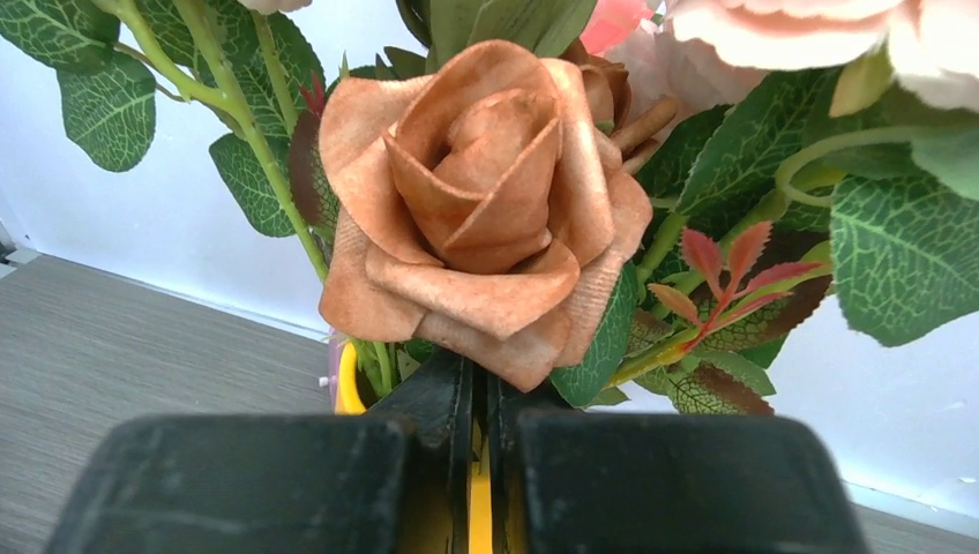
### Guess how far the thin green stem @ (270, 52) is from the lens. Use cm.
12cm.

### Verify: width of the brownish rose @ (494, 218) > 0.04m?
Yep

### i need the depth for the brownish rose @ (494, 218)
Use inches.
Approximately 3in.

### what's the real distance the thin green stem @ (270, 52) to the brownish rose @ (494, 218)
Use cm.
Around 8cm, point to point.

